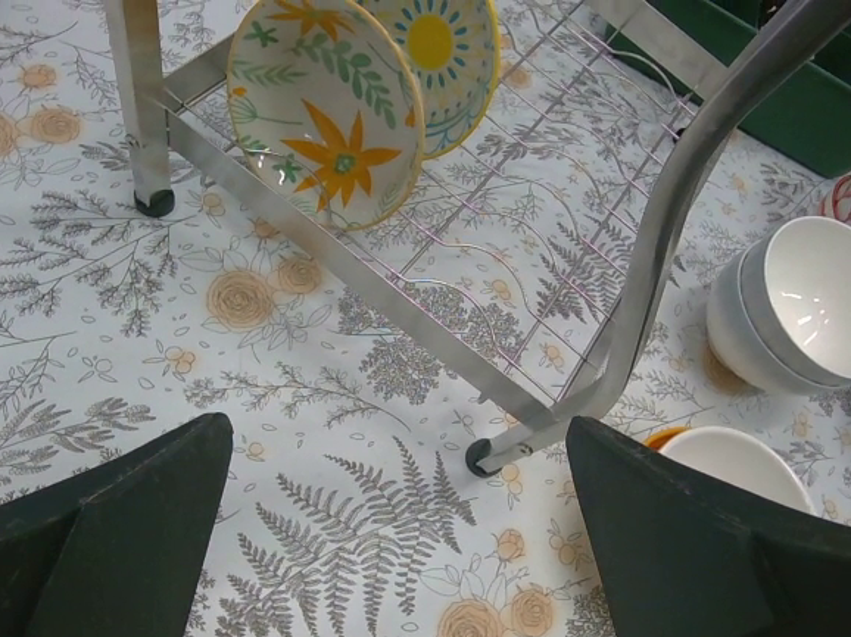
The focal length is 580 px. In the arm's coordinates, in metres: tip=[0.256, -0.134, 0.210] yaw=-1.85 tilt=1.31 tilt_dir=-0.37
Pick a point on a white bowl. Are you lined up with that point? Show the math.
White bowl: pixel (816, 275)
Spot straight below the gripper: (291, 526)
Gap right in the picture: about 0.353 m
Gap up in the picture: about 0.180 m
Picture right, in the arm's axes = (cos(yaw), sin(yaw)) = (cos(-1.85), sin(-1.85)) = (-0.276, -0.961)
Picture up, in the arm's axes = (-sin(yaw), cos(yaw)) = (0.961, -0.276)
Move = gap right * picture right + gap up * picture up = 0.353 * (-0.276, -0.961) + 0.180 * (0.961, -0.276) = (0.076, -0.389) m
Target = tip + move = (0.256, -0.134) + (0.076, -0.389) = (0.332, -0.523) m
Length of the move = sqrt(0.076^2 + (-0.389)^2) = 0.396 m
Lined up (within 0.02 m)? 0.396 >= 0.02, so no
